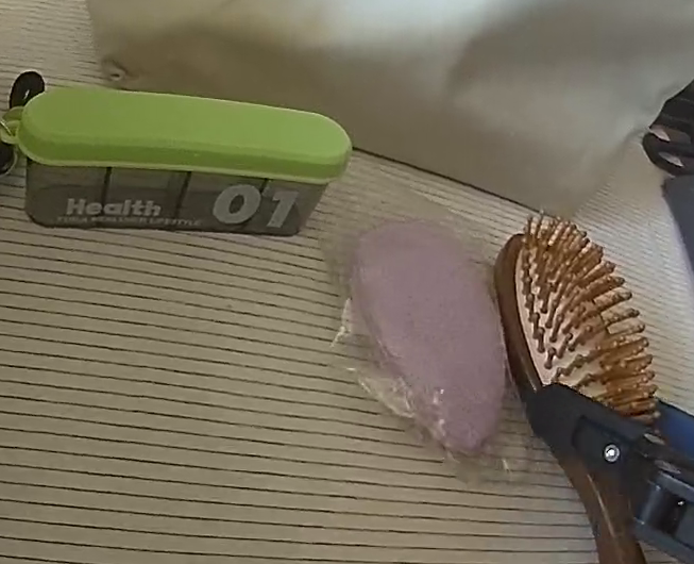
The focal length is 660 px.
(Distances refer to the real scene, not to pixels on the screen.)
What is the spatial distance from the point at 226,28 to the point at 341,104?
57 mm

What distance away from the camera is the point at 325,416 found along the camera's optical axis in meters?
0.20

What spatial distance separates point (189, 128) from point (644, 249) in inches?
10.81

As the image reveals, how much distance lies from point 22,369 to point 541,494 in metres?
0.18

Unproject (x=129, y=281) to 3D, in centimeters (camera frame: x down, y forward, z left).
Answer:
(-0.2, 20.4, 7.0)

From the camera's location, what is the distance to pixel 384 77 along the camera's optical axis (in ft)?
0.84

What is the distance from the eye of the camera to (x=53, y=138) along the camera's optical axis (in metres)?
0.18

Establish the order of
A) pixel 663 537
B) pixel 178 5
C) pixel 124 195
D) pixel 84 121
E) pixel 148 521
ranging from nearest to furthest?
1. pixel 663 537
2. pixel 148 521
3. pixel 84 121
4. pixel 124 195
5. pixel 178 5

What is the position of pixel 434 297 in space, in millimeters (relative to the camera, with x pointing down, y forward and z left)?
(5, 234, -31)

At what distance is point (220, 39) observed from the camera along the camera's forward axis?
0.24 m

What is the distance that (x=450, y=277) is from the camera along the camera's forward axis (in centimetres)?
24.4

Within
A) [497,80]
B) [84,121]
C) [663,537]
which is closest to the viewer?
[663,537]

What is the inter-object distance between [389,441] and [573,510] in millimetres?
79

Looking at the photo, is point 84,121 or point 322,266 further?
point 322,266

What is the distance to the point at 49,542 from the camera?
14.7 cm

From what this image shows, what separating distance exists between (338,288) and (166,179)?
0.07 m

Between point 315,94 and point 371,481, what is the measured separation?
6.08 inches

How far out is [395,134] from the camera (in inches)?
11.03

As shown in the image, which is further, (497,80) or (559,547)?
(497,80)

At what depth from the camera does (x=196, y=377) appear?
0.19m

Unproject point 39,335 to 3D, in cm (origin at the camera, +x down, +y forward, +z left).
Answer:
(1.2, 18.1, 9.1)

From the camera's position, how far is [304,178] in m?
0.21

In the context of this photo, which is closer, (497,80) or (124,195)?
(124,195)
